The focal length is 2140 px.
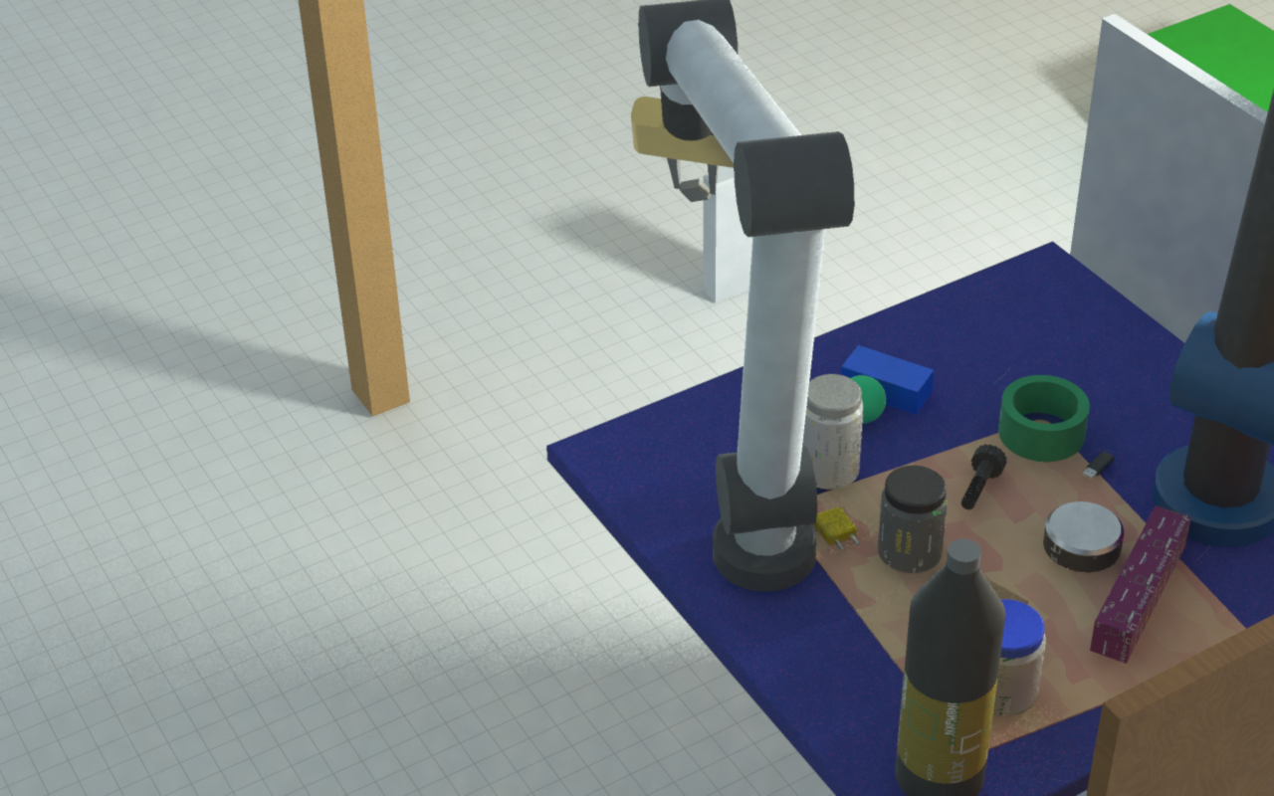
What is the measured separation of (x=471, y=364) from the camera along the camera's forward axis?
3930 millimetres

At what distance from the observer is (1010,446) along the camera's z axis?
8.173 ft

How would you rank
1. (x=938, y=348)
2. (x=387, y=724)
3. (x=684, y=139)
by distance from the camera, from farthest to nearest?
(x=387, y=724) > (x=938, y=348) > (x=684, y=139)

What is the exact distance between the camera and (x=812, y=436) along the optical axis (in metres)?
2.402

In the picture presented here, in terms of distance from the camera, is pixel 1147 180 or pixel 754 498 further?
pixel 1147 180

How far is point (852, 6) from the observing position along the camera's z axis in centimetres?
489.3

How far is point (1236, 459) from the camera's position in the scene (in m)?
2.321

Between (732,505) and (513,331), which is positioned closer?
(732,505)

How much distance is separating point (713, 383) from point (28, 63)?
2.709m

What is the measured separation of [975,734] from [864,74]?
2834 mm

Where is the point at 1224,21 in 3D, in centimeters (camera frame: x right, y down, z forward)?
(120.3, -77.1, 438.3)

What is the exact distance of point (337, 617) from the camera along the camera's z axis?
3.446m

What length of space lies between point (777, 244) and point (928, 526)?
1.537ft

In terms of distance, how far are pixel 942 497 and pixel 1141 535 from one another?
0.226 metres

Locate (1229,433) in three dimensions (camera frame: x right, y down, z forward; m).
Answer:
(0.637, 0.038, 2.302)

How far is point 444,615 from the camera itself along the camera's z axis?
11.300 ft

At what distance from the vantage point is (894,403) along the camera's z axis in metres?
2.558
